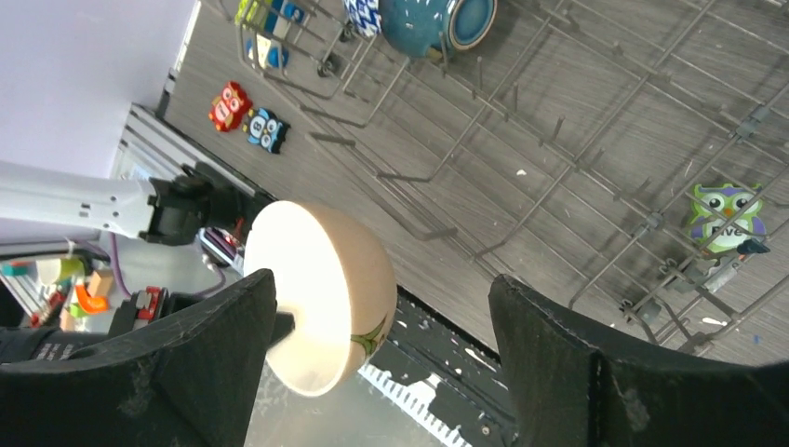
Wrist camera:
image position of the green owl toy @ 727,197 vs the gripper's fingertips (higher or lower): higher
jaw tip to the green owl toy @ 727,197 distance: 367 millimetres
